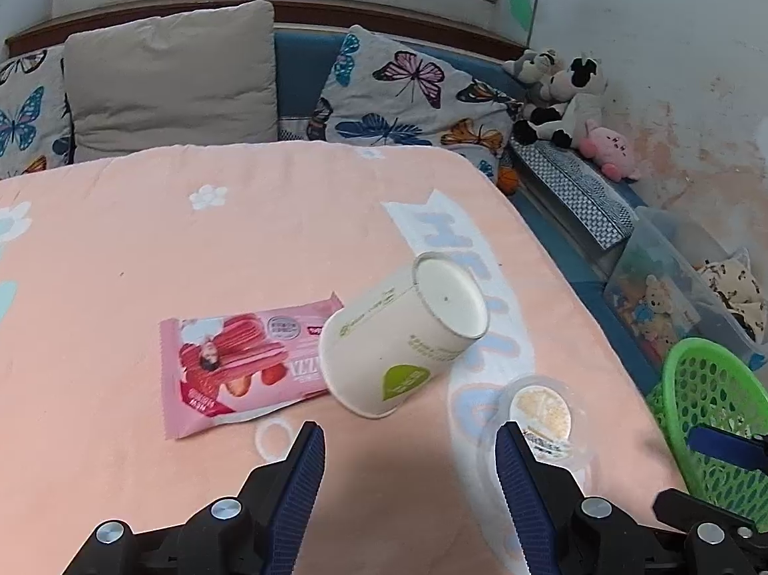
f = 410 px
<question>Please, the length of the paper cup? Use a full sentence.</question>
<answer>The estimated length of the paper cup is 10.2 cm.</answer>
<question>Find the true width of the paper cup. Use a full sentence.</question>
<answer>The paper cup is approximately 5.6 cm in width.</answer>
